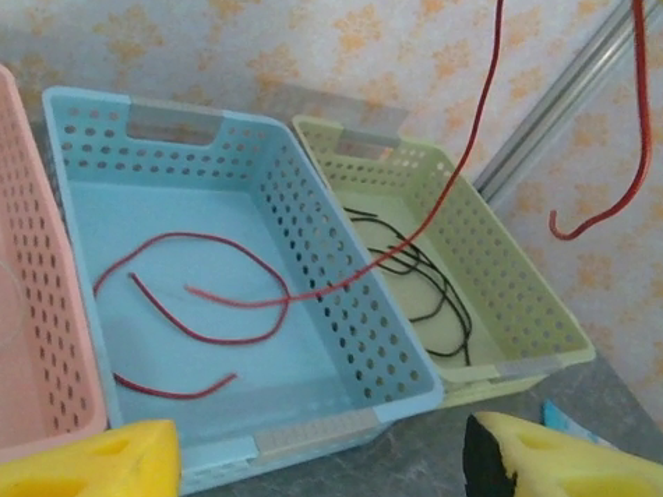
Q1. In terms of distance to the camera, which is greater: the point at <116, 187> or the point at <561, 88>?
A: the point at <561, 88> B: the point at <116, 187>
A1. A

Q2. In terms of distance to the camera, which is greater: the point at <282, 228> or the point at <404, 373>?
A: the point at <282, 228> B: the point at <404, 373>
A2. A

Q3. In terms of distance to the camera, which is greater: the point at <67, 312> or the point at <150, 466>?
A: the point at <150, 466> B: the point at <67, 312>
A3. B

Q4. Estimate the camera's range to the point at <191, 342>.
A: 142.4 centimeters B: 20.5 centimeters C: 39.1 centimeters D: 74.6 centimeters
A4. C

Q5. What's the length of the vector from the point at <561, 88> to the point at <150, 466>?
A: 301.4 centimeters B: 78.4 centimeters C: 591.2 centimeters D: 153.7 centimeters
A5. B

